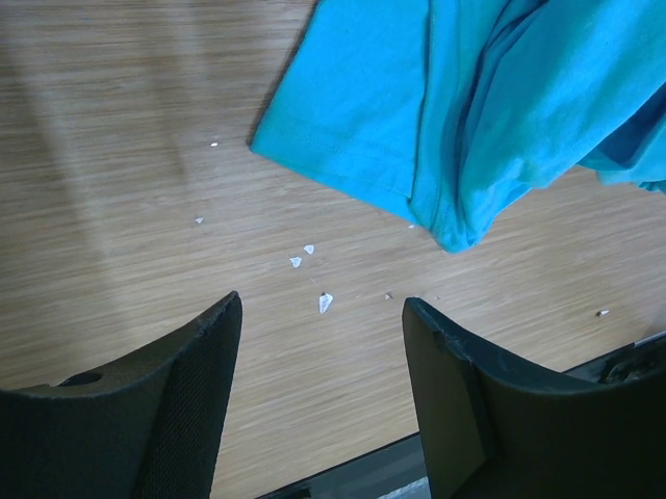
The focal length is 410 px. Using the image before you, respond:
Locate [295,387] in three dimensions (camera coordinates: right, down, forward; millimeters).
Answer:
(-28, 98, 296)

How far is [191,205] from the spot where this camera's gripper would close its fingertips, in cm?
8.2

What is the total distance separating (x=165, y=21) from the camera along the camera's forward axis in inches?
5.67

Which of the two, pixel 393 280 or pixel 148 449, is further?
pixel 393 280

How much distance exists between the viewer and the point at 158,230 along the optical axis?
7.39 inches

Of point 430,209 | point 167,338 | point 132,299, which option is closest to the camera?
point 167,338

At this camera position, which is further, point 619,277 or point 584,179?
point 619,277

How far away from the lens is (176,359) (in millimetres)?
88

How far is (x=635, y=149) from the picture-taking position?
0.215 metres

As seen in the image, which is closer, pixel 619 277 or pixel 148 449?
pixel 148 449

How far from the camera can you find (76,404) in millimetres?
51

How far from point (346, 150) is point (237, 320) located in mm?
99

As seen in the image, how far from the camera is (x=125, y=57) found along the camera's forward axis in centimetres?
14.5

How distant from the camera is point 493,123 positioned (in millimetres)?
183

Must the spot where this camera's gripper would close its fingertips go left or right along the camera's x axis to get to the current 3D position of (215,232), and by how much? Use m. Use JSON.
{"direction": "left", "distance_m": 0.054}

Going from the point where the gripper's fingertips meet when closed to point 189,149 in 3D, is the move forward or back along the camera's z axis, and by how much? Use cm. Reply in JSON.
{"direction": "forward", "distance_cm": 2.3}

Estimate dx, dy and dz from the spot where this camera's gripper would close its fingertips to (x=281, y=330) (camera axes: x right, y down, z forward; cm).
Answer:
(-3.0, 3.1, 10.7)

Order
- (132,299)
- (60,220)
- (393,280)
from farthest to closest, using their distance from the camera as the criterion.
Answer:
(393,280), (132,299), (60,220)

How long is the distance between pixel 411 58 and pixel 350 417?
285mm

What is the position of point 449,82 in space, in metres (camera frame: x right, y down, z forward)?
(0.055, -0.081, 0.194)

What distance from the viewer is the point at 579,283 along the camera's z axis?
37.7 centimetres

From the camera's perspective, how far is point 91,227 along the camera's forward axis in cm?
17.5

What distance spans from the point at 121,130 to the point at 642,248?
44.6 centimetres

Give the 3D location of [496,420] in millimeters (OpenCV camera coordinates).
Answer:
(28, 29, 69)

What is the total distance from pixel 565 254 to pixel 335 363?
0.211m

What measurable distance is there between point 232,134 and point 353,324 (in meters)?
0.156
